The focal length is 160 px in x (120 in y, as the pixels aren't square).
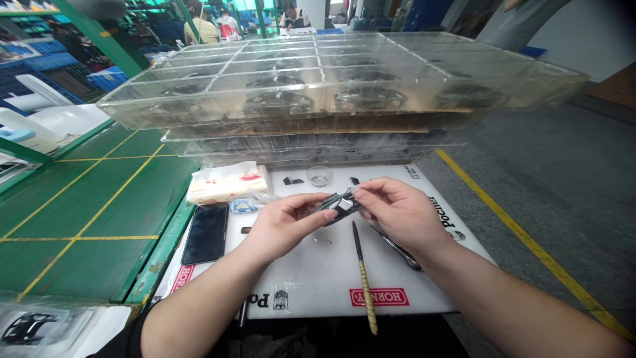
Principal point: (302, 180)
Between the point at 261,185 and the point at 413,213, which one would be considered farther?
the point at 261,185

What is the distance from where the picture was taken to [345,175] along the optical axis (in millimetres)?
425

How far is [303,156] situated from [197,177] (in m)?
0.243

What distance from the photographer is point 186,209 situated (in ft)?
1.307

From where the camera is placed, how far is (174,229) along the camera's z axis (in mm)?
362

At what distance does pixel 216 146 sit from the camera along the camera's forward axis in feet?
1.044

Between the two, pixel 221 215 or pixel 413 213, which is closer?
pixel 413 213

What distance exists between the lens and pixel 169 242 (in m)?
0.344

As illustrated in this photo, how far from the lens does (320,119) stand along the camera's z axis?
0.262 meters

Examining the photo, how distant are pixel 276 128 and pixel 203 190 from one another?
239mm

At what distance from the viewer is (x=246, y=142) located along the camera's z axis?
0.983 feet

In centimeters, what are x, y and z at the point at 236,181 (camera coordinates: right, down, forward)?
(-14.8, 0.3, 35.3)

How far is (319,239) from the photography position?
31.8 cm

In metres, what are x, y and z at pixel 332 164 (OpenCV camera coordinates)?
(0.084, -0.061, 0.443)

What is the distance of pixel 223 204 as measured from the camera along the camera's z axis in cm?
37.8

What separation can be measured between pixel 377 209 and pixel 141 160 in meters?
0.770

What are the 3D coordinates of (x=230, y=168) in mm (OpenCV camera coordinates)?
(-158, -35, 343)

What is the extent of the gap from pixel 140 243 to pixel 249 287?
323 mm

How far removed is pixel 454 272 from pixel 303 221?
19.7cm

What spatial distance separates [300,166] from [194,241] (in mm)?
335
